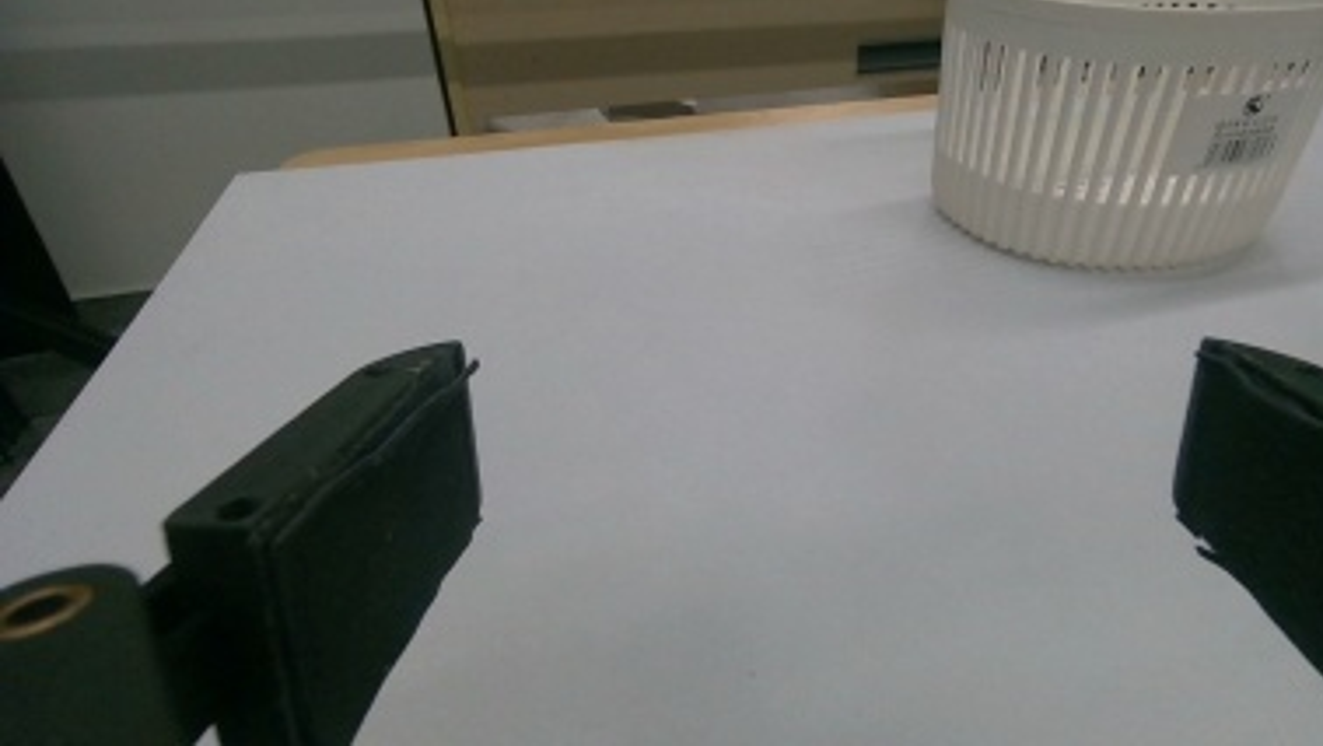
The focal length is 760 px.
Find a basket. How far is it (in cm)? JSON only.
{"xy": [1142, 71], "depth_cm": 25.8}
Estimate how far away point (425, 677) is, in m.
0.158
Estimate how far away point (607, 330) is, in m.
0.270
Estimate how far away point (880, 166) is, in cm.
40.6
